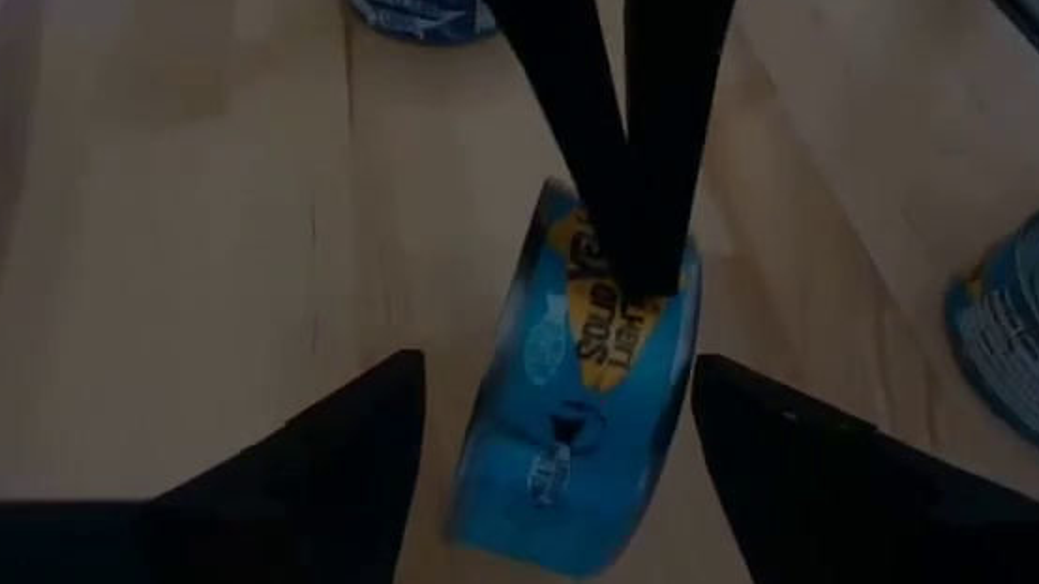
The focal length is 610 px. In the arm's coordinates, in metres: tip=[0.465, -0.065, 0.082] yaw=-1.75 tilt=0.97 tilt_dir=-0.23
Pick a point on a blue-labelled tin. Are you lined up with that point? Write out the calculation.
Blue-labelled tin: at (578, 402)
Spot straight below the gripper: (570, 383)
Gap right in the picture ≈ 0.000 m
Gap up in the picture ≈ -0.007 m
Picture right, in the arm's axes = (cos(yaw), sin(yaw)) = (cos(-1.75), sin(-1.75)) = (-0.178, -0.984)
Picture up, in the arm's axes = (-sin(yaw), cos(yaw)) = (0.984, -0.178)
Move = gap right × picture right + gap up × picture up = 0.000 × (-0.178, -0.984) + (-0.007) × (0.984, -0.178) = (-0.007, 0.001) m
Goal = tip + move = (0.465, -0.065) + (-0.007, 0.001) = (0.458, -0.064) m
Distance to move = √((-0.007)² + 0.001²) = 0.007 m
Lined up (within 0.02 m)? 0.007 < 0.02, so yes
